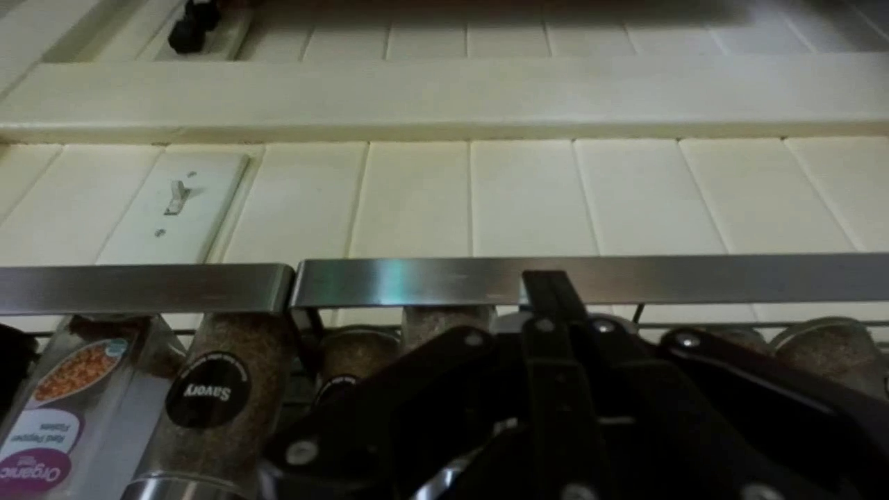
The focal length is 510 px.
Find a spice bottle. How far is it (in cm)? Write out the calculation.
Position in the image: (226, 391)
Endpoints: (166, 398), (272, 427)
Apparent size = √((272 - 166)² + (427 - 398)²) = 110 px
True size ≈ 4.0 cm
Depth = focal length × true size / apparent size = 510 × 4.0 / 110 = 18.5 cm
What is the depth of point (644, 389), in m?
0.10
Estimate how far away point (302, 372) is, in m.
0.23
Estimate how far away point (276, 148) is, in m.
0.41
